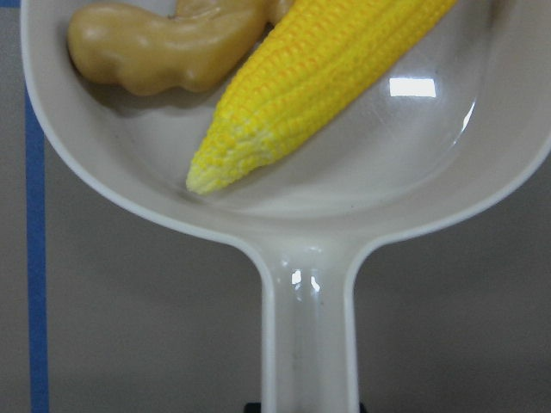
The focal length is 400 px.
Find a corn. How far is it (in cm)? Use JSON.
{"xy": [330, 49], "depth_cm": 16.9}
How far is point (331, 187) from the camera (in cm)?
19.5
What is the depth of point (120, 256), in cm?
22.3
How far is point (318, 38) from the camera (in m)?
0.169
